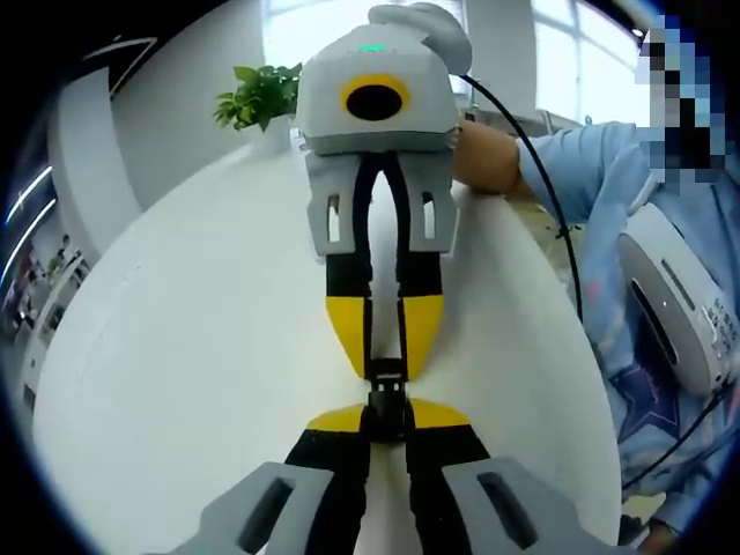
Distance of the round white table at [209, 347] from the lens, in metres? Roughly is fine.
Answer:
0.16 metres.
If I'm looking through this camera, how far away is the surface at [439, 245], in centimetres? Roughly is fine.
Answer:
11 centimetres.
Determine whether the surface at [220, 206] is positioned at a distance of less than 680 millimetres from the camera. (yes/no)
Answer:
Yes.
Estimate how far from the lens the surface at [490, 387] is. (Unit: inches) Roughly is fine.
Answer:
5 inches.
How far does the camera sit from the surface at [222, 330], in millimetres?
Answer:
171 millimetres.
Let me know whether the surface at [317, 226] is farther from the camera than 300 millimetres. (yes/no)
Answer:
No.
